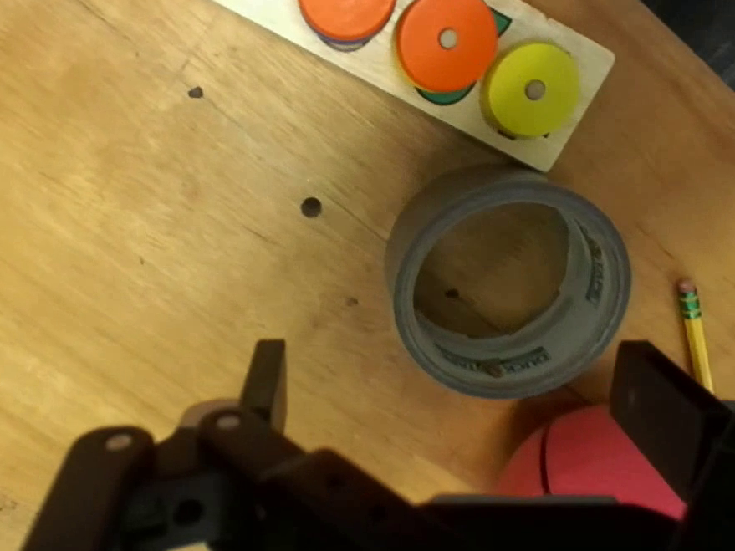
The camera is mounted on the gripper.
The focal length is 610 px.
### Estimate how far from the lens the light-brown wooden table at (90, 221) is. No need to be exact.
roughly 28 centimetres

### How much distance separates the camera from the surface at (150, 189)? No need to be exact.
roughly 27 centimetres

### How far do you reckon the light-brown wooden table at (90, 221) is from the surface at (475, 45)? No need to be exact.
roughly 18 centimetres

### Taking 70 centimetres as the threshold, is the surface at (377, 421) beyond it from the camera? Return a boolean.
false

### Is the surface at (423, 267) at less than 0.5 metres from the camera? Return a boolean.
true

